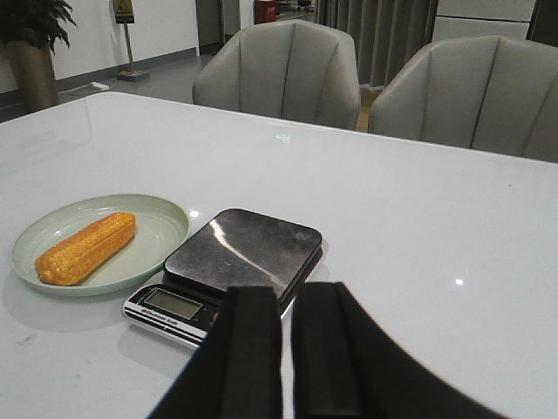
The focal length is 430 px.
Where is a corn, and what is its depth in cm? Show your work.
Pixel: (78, 255)
Opposite edges: (41, 279), (135, 220)
Size in the image = √((135 − 41)² + (279 − 220)²) = 111 px
Physical size ≈ 12.5 cm
Depth = focal length × physical size / size in the image = 430 × 12.5 / 111 = 48.4 cm
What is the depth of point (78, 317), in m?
0.430
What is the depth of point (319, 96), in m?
1.185
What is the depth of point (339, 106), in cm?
111.1
